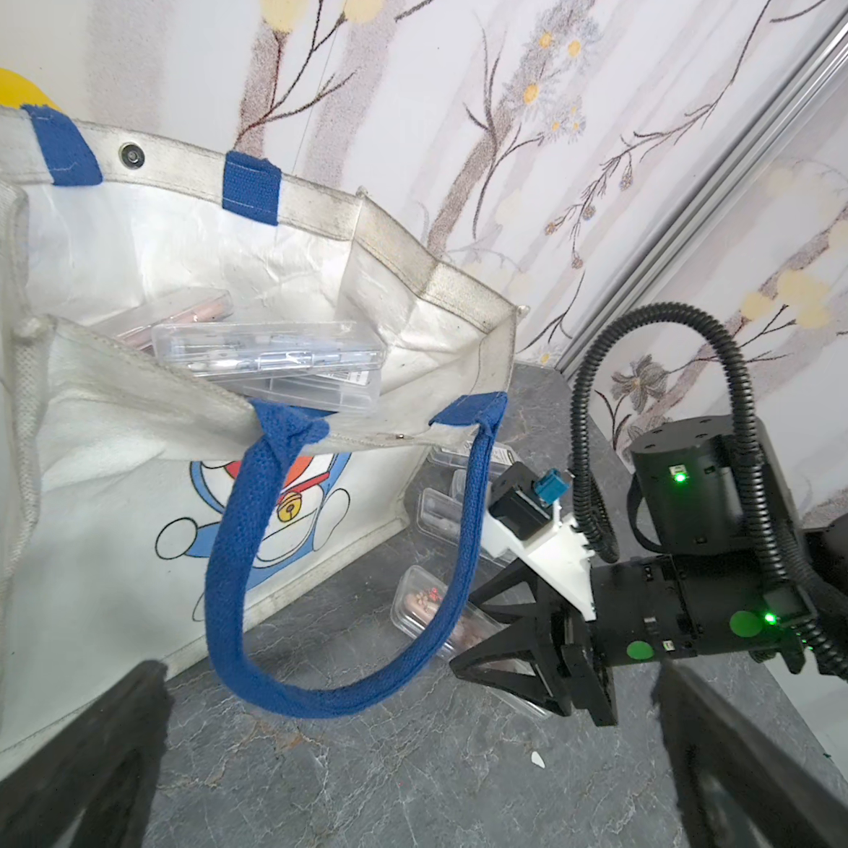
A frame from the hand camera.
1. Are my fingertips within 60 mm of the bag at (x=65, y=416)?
No.
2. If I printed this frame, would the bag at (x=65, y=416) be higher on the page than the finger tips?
Yes.
